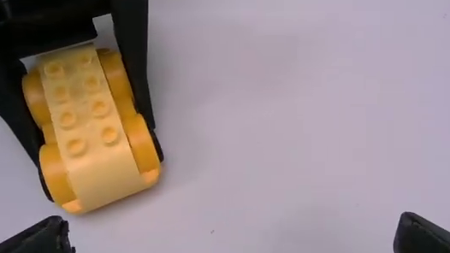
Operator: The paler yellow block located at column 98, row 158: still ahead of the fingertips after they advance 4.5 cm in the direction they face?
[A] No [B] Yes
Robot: B
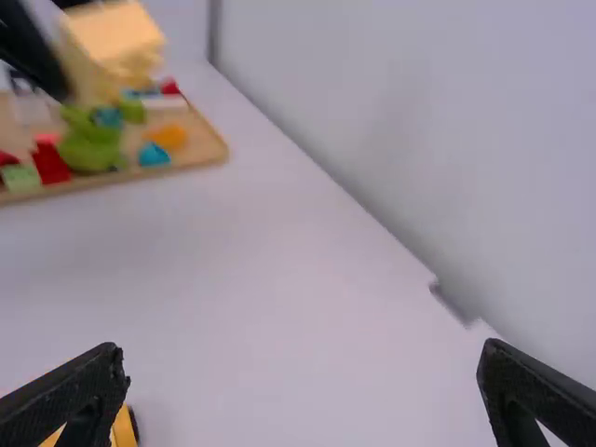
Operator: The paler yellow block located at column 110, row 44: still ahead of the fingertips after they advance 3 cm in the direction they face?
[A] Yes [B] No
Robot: A
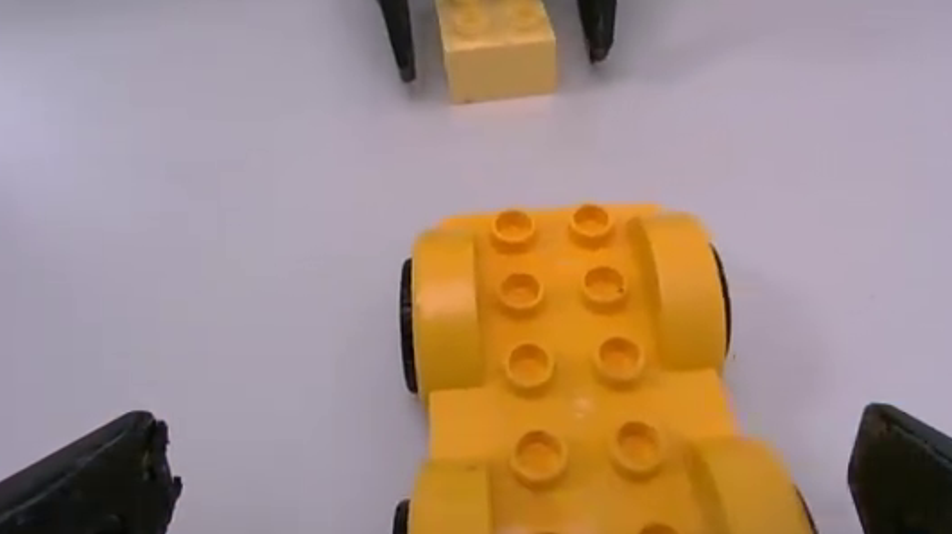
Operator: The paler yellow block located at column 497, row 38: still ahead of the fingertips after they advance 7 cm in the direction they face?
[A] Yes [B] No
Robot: A
